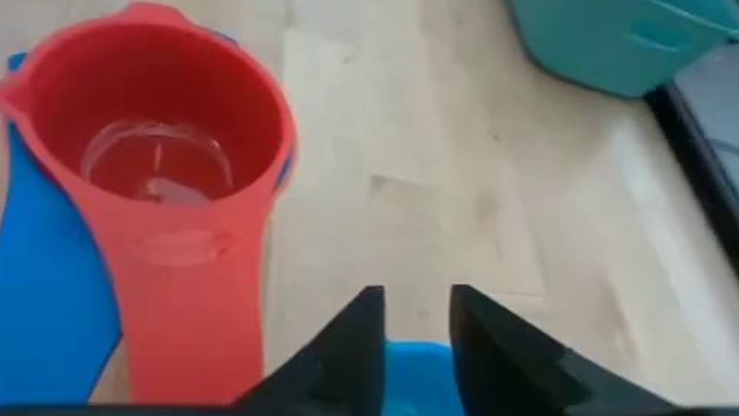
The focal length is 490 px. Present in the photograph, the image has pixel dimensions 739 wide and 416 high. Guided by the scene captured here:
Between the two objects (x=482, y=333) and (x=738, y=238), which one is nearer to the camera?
(x=482, y=333)

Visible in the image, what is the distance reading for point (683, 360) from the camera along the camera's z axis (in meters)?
0.25

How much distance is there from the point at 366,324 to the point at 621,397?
39 mm

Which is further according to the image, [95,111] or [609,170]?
[609,170]

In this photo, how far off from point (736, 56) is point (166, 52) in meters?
3.94

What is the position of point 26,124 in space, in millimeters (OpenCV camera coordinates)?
(-87, -21, 124)

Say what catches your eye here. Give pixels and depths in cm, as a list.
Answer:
- red cup (162,112): 17.3 cm
- blue cup (12,322): 10.5 cm

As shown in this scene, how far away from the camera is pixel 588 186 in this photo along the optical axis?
30.6 cm

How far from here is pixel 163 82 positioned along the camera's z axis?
0.545 ft

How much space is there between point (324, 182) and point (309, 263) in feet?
0.14

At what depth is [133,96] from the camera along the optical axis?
0.17 m

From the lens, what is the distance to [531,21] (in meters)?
0.36

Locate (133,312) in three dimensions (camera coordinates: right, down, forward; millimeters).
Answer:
(-55, 24, 112)

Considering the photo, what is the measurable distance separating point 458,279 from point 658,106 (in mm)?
277

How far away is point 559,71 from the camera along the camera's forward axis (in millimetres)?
357

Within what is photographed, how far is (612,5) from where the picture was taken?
12.18 inches

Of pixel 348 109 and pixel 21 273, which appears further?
pixel 348 109

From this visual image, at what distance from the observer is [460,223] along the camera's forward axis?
0.809 feet
